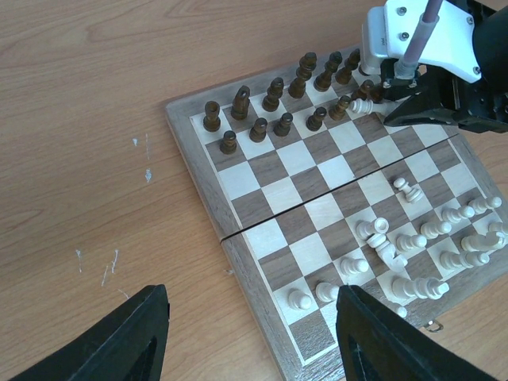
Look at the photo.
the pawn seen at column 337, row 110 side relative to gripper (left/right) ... right
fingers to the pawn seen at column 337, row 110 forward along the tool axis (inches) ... 9.7
